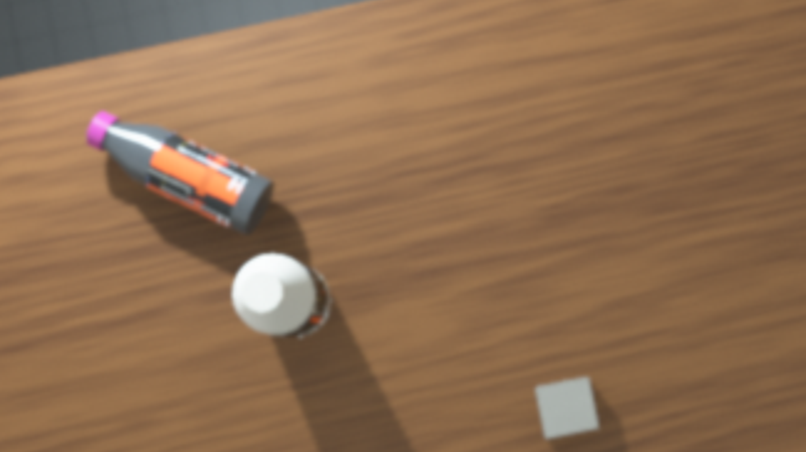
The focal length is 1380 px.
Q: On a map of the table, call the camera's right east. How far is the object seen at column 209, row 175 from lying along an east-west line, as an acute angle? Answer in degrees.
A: 26
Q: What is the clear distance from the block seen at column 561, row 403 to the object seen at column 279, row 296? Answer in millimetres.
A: 185
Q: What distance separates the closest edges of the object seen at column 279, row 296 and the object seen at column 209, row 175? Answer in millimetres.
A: 34
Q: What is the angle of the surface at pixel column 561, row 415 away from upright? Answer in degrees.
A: 90
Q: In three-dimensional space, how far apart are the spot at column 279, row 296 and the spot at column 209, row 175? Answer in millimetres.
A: 158
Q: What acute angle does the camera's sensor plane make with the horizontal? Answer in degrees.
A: 8
